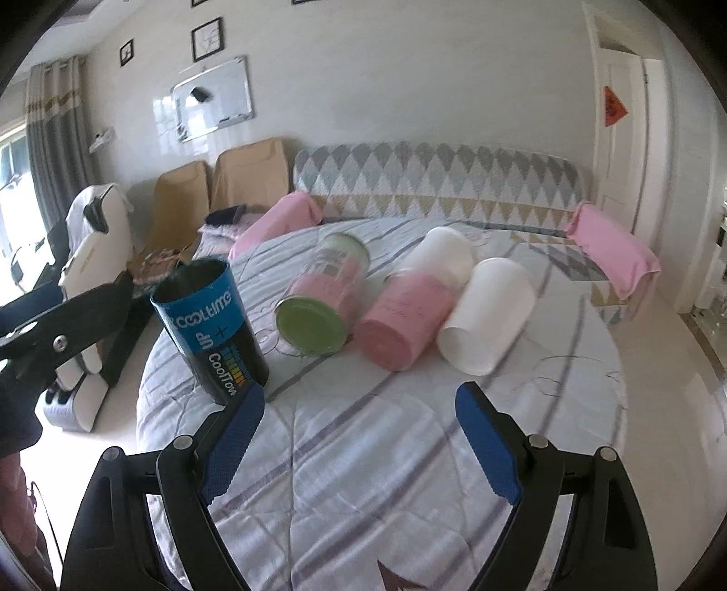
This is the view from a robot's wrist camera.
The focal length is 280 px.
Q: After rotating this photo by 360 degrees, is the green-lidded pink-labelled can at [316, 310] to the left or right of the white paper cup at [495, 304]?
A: left
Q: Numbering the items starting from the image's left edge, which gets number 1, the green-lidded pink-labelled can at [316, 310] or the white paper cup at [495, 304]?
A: the green-lidded pink-labelled can
